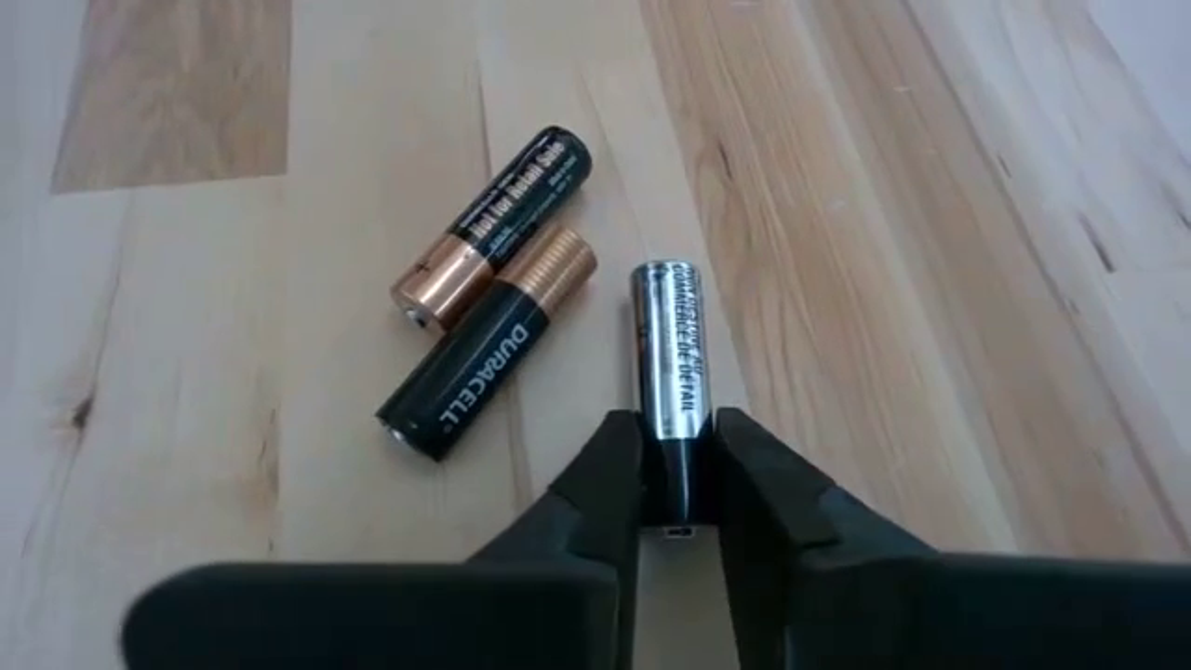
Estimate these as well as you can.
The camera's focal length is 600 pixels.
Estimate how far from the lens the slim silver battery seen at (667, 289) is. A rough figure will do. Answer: About 0.11 meters.
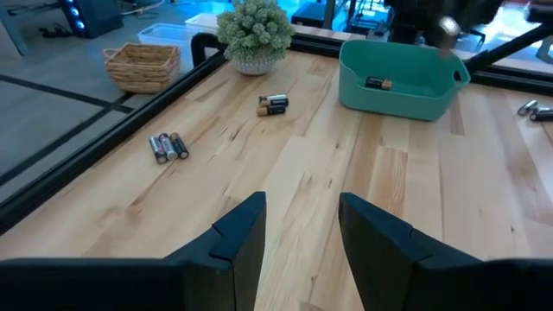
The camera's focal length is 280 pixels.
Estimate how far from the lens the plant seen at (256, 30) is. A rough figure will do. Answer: About 0.49 meters.
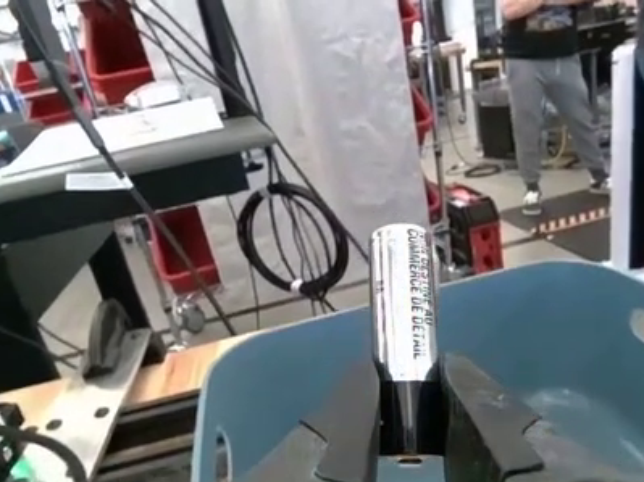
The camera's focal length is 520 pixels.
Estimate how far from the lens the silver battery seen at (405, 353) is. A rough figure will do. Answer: About 0.10 meters.
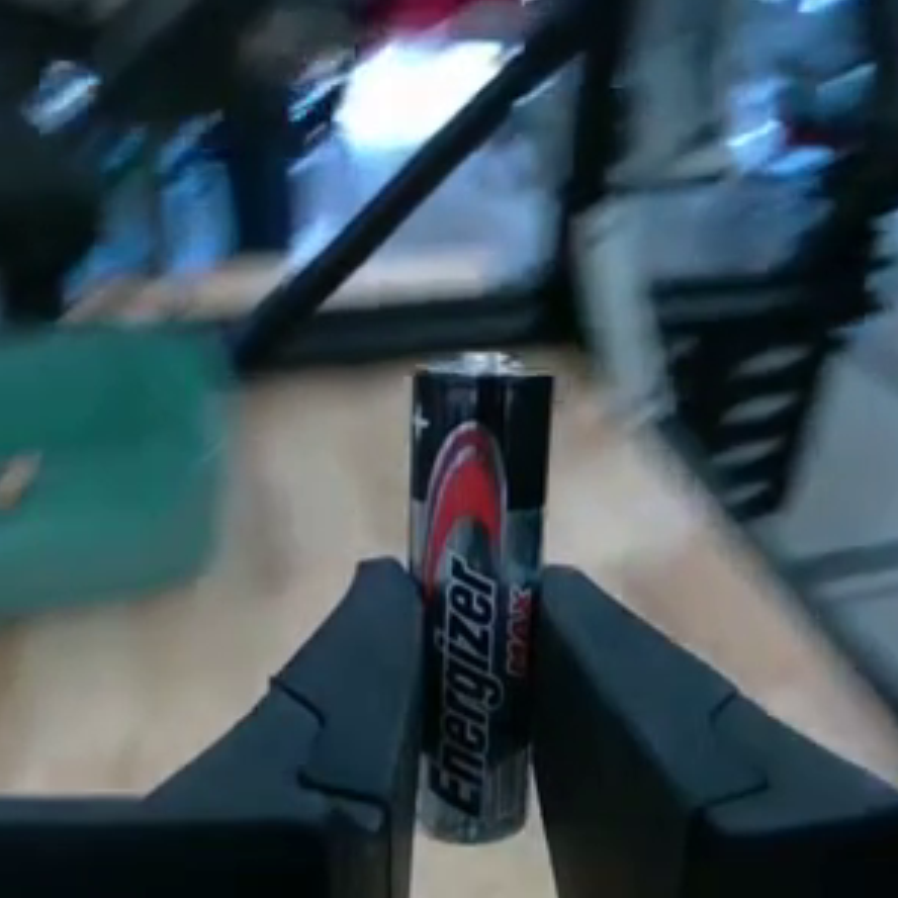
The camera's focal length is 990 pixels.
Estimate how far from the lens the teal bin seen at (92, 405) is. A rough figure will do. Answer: About 0.56 meters.
